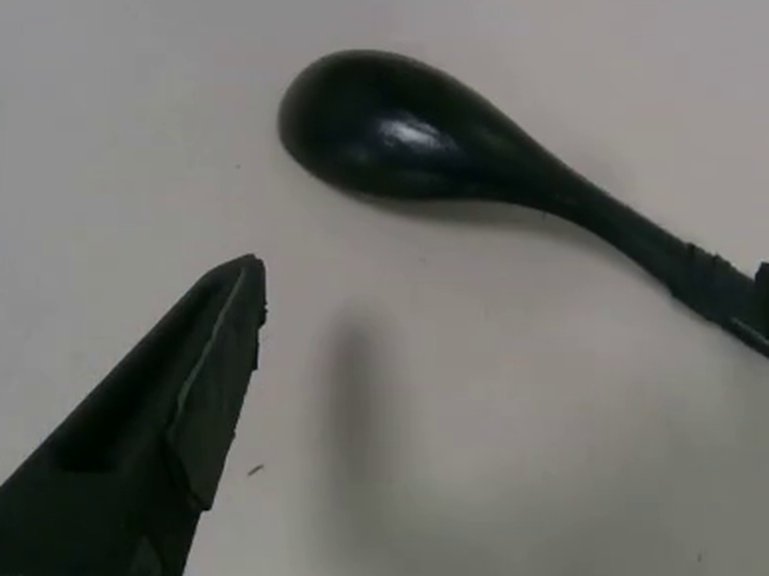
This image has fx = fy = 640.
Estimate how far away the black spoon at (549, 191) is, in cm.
17.6
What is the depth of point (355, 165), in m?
0.167
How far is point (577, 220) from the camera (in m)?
0.173
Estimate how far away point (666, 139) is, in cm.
18.8
